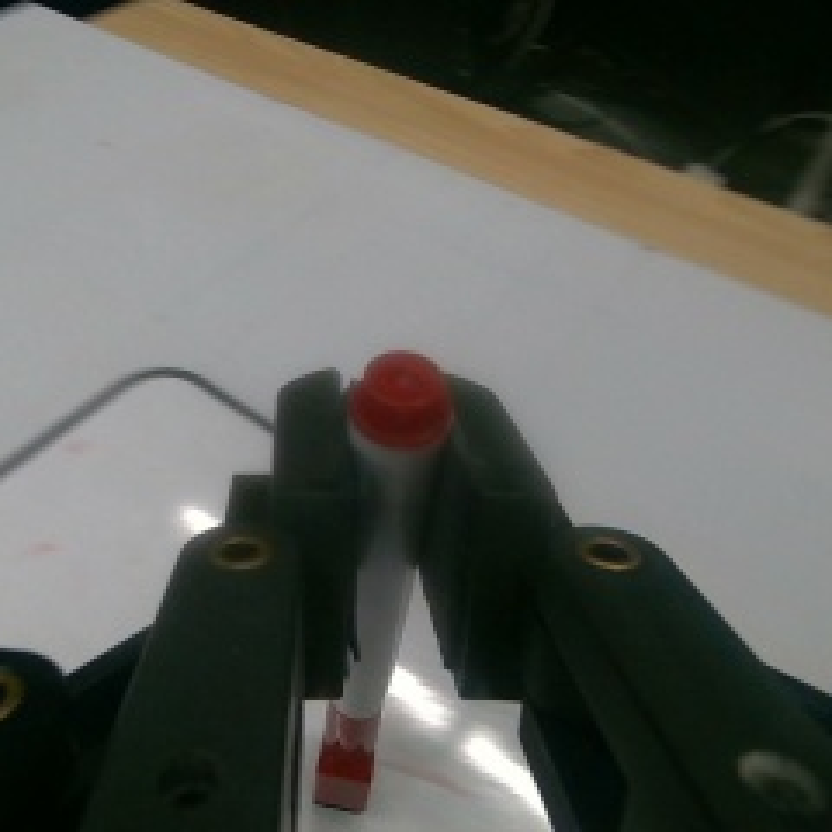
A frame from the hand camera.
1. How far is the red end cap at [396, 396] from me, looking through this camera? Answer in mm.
Approximately 84 mm.
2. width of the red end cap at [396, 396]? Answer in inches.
About 0.4 in.
